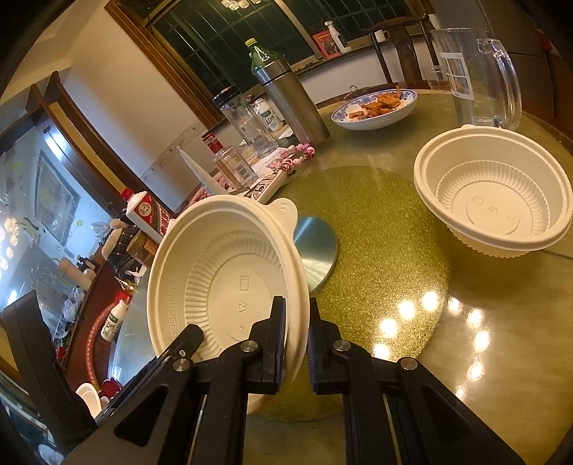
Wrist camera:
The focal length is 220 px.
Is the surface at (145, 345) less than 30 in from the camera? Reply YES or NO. YES
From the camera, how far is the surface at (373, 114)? 32.7 cm
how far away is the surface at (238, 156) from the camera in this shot 39.5 cm
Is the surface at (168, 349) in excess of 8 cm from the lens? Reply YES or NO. YES
